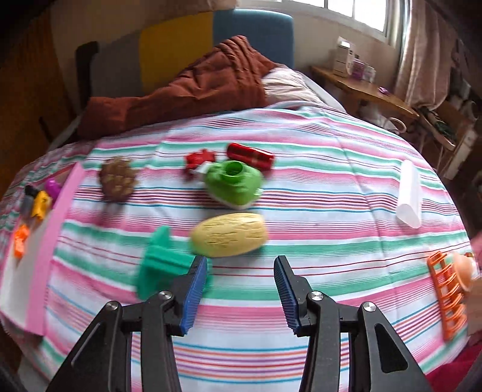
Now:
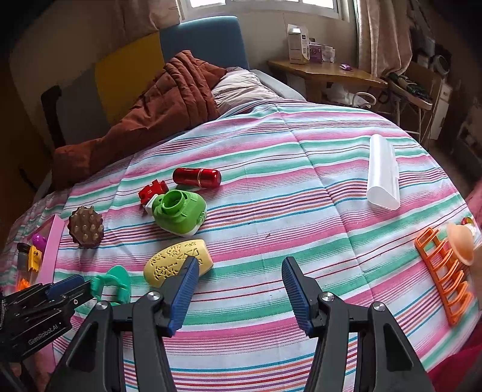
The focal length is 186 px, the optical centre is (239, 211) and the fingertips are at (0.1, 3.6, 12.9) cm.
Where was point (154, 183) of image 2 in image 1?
[204, 151]
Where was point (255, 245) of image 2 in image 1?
[305, 231]
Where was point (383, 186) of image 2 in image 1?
[411, 206]
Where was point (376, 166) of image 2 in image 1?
[406, 187]
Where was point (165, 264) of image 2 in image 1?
[219, 232]
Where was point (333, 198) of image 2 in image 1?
[370, 205]
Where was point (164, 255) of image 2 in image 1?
[218, 222]
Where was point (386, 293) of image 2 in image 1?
[404, 295]
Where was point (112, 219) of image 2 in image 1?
[147, 178]
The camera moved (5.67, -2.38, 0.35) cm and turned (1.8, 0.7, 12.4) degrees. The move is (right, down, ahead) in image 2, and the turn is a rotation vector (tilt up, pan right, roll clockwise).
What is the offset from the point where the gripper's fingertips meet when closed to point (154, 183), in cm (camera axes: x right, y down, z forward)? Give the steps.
In image 1: (204, 151)
Lens distortion: too large to triangulate
Depth by eye: about 26.0 cm
Right of the camera: about -12.9 cm
Down from the camera: about -4.2 cm
Offset = (right, down, depth) - fingertips = (-12.9, -4.2, 26.0) - (0.1, 3.6, 12.9) = (-13.0, -7.8, 13.1) cm
If I closed now, would that point be between the fingertips? no
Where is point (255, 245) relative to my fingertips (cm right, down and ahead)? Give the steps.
In image 1: (305, 231)
Lens distortion: small
Corrected for the turn = (305, 231) rotated by (-1.8, -0.7, -12.4) degrees = (306, 222)
Parallax in x = 306 - 255 = 51 px
Pixels from centre = 306 - 239 = 67 px
Depth = (focal length * move right - pixels from centre * move ahead) / parallax = (186 * 5.67 - 67 * 0.35) / 51 = (1054.62 - 23.45) / 51 = 1031.17 / 51 = 20.2 cm
Right of the camera = (x - centre x) * depth / focal length = (255 - 239) * 20.2 / 186 = 1.7 cm
Down from the camera = (y - centre y) * depth / focal length = (245 - 211) * 20.2 / 186 = 3.7 cm
Offset = (right, down, depth) - fingertips = (1.7, 3.7, 20.2) - (0.1, 3.6, 12.9) = (1.6, 0.1, 7.3) cm
If I closed now, would that point be between the fingertips? no
